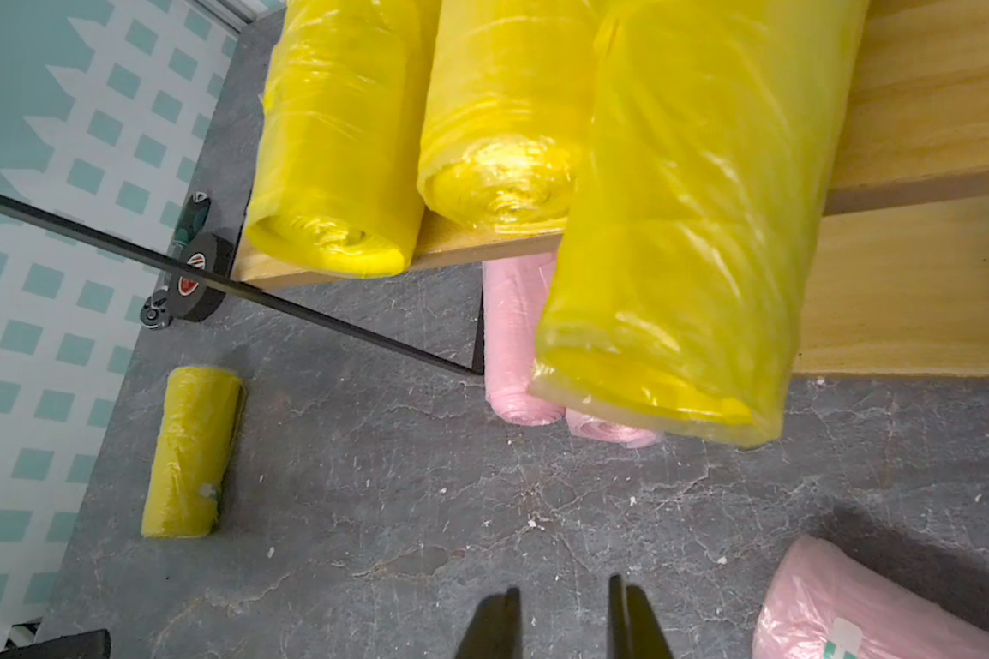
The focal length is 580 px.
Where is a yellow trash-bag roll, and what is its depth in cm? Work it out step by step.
Pixel: (739, 0)
Endpoints: (598, 82), (840, 134)
Apparent size = sqrt((840 - 598)**2 + (134 - 82)**2) = 248 px
Real size ~ 4.6 cm
Distance = focal length * real size / apparent size = 580 * 4.6 / 248 = 10.8 cm
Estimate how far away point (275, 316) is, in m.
0.538
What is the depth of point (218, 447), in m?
0.498
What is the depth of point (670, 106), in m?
0.098
